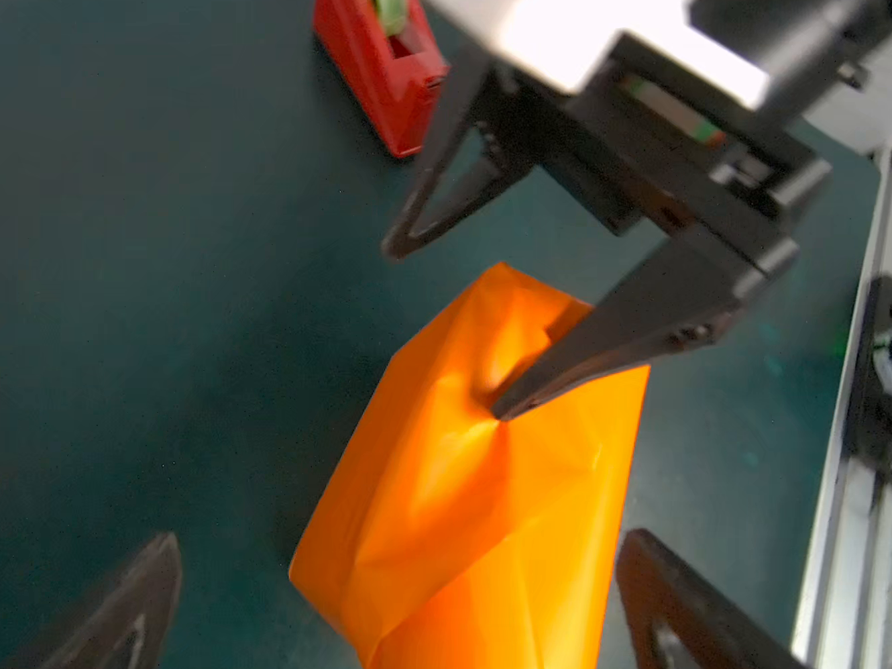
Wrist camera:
I'm trying to aim at the red tape dispenser — tell me the sideways and up/down shift. [cm]
=> 1.4 cm left, 9.8 cm up
Am I, at my fingertips, closer than 2.4 cm to the paper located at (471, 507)? True or false?
=> False
How far ahead, along the approach direction, is the red tape dispenser from the gripper fingers (cm)?
=> Roughly 31.1 cm
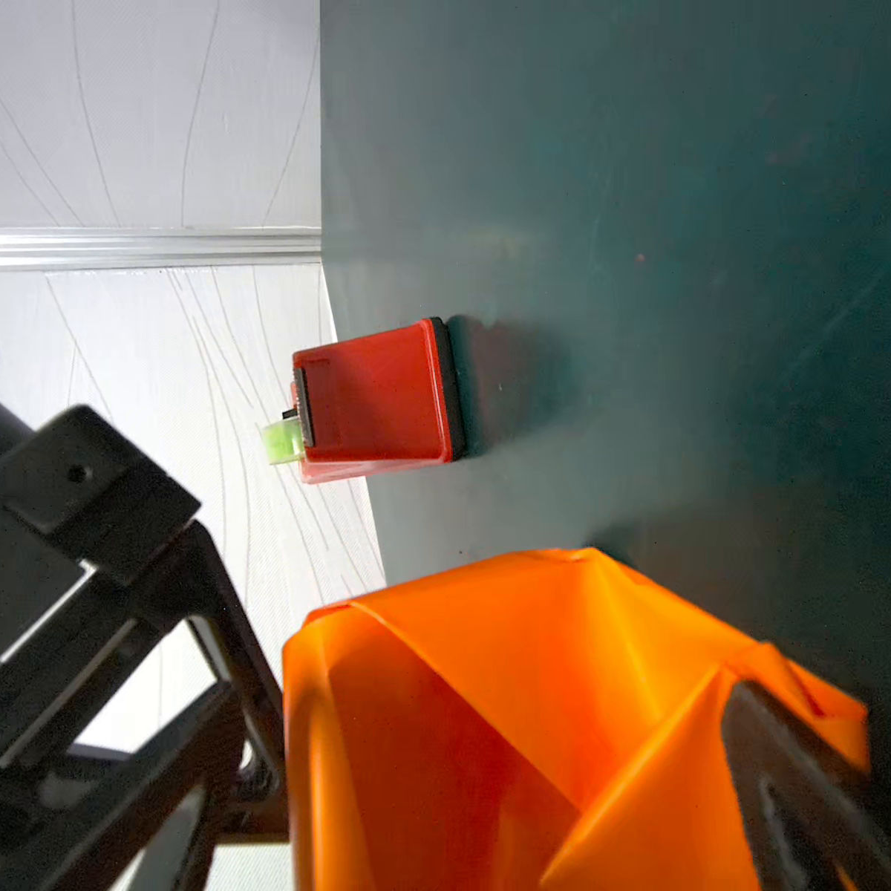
I'm trying to aim at the red tape dispenser located at (377, 393) — tell me the sideways and up/down shift. [cm]
=> 4.5 cm left, 0.8 cm up
How far ahead, along the approach direction, is the red tape dispenser located at (377, 393) from the gripper fingers (cm)?
=> Roughly 13.0 cm
